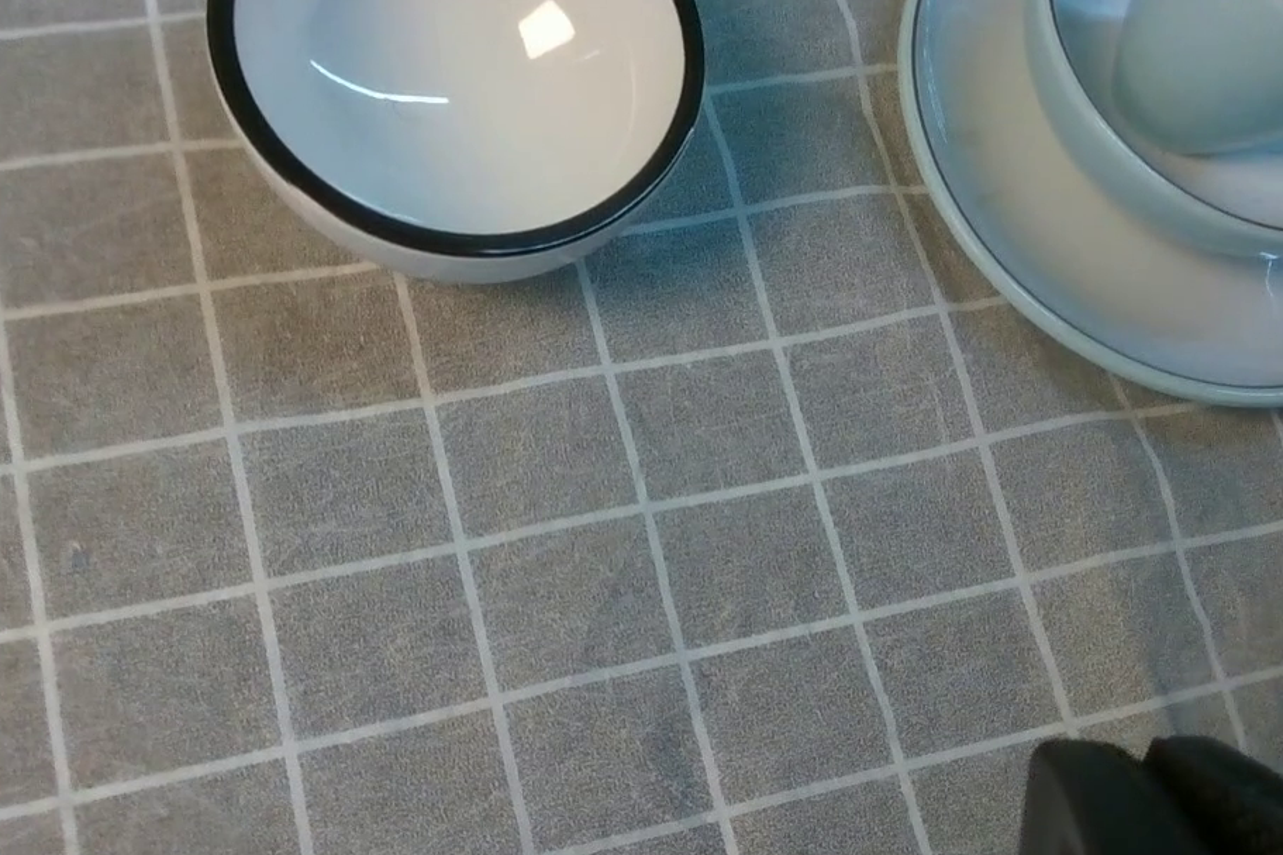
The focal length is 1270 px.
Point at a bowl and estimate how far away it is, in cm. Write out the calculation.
Location: (466, 123)
Edge pixels: (240, 136), (689, 136)
Apparent size = 689 − 240 = 449 px
Physical size ≈ 10.1 cm
Distance from the camera = focal length × physical size / apparent size = 1270 × 10.1 / 449 = 28.6 cm
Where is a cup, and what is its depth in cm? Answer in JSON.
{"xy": [1242, 64], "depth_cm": 31.5}
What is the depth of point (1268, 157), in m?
0.356
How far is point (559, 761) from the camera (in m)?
0.303
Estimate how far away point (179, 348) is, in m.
0.314
